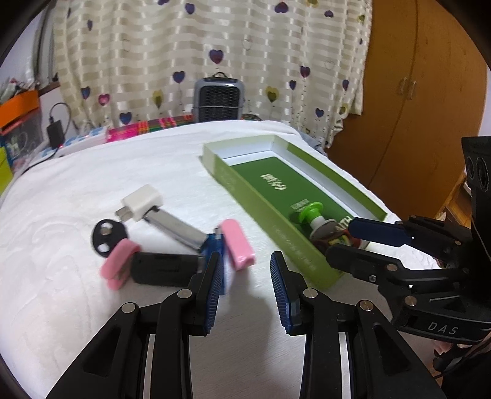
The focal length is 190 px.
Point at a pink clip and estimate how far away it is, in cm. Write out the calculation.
Location: (238, 244)
Endpoints: (226, 247), (247, 240)
Span in pixels = √((247 − 226)² + (247 − 240)²) = 22 px
Physical span ≈ 2.0 cm
Depth = focal length × physical span / span in pixels = 190 × 2.0 / 22 = 17.3 cm
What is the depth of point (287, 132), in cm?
43.5
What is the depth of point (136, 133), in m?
0.391
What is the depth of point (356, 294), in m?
0.155
